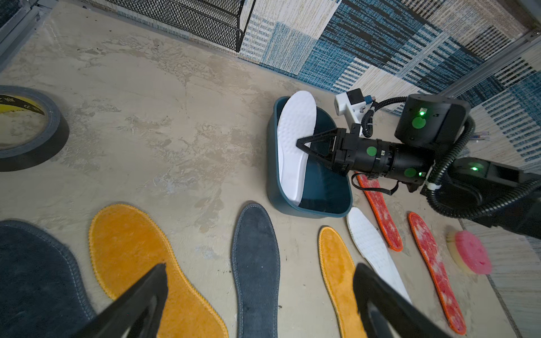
the white insole at x=297, y=117 offset from the fingertips along pointing direction: 33.6 centimeters.
the white insole at x=297, y=117 offset left or right of the gripper: Right 7.6 centimeters.
TCP lateral offset to the tape roll: Left 28.0 centimeters.
the teal storage box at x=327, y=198 lateral side vs the fingertips: Right.
